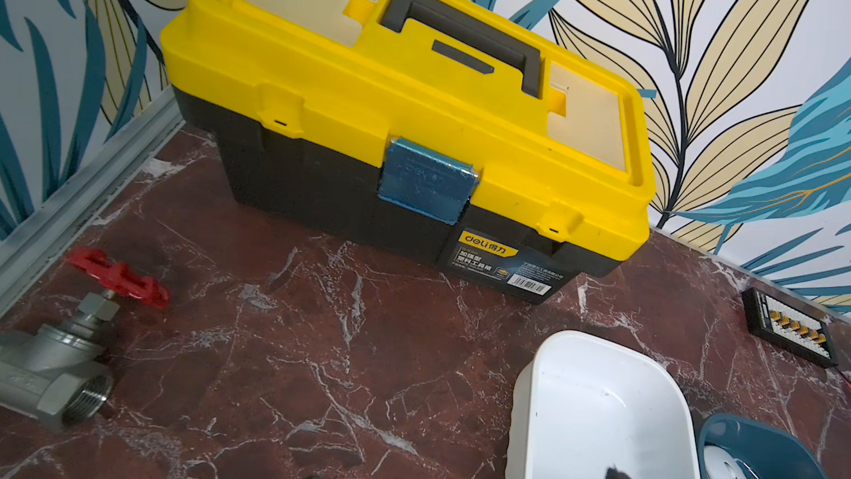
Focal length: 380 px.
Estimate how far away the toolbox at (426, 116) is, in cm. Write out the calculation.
True size: about 33.7 cm
Endpoints: (165, 27), (653, 194)
Size in the image = sqrt((653 - 165)^2 + (194 - 27)^2) = 516 px
Distance from the camera = focal length * true size / size in the image = 380 * 33.7 / 516 = 24.8 cm
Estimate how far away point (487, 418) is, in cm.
35.1
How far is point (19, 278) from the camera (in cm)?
28.9
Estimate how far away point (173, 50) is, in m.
0.22
